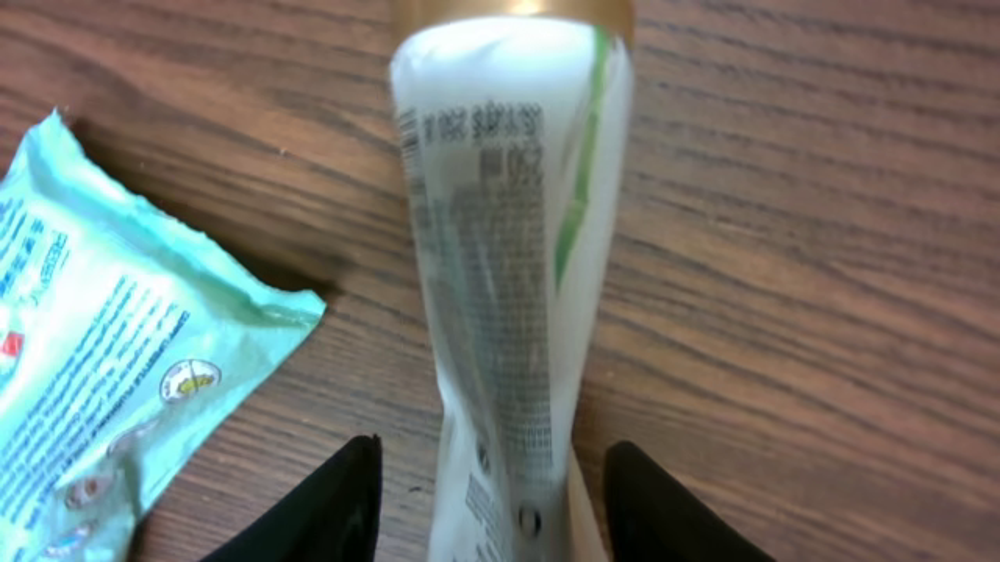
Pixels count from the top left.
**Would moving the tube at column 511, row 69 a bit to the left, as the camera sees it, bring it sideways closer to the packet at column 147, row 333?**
Yes.

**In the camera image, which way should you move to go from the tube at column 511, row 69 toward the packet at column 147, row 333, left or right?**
Left.

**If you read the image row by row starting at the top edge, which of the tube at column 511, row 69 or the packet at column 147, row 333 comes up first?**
The tube.

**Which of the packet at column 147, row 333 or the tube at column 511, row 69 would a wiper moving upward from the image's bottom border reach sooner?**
The packet.

